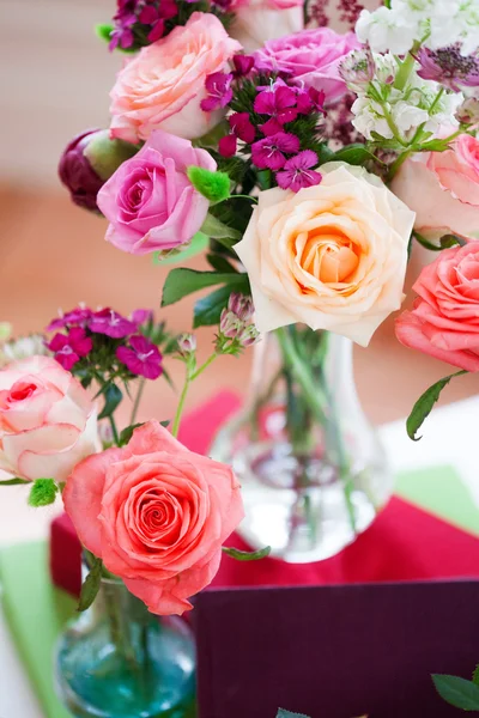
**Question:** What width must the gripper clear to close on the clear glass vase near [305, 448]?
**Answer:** roughly 11.5 cm

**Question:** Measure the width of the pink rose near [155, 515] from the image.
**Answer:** roughly 8.1 cm

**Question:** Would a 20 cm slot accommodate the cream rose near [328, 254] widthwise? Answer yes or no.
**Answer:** yes

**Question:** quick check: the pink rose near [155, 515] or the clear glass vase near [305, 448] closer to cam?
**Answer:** the pink rose

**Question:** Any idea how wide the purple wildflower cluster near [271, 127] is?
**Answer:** roughly 5.9 cm

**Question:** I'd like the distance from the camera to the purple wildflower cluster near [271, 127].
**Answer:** roughly 65.0 cm

